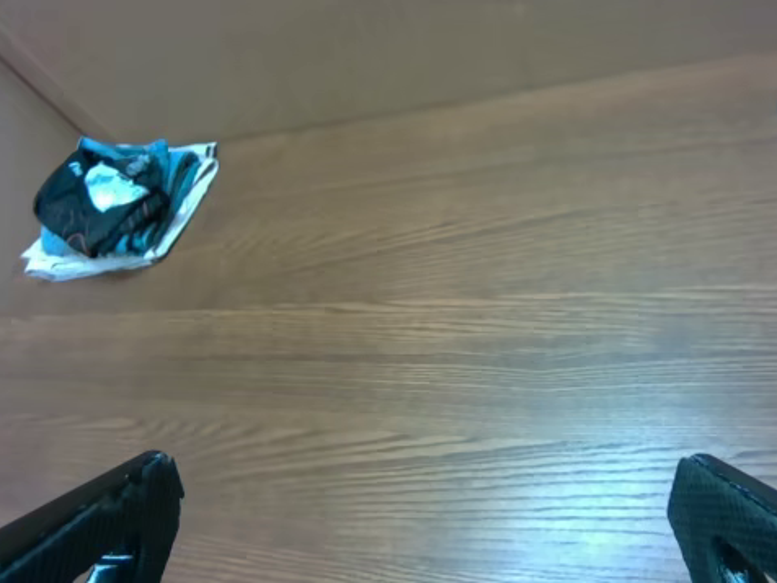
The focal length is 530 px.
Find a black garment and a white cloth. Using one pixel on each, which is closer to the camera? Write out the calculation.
Black garment: pixel (93, 229), depth ≈ 78.5 cm
White cloth: pixel (49, 267), depth ≈ 86.5 cm
Compare the depths: 78.5 < 86.5
Closer to the camera: black garment
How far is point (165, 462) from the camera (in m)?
0.090
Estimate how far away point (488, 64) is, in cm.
77.1
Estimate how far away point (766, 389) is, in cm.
45.8
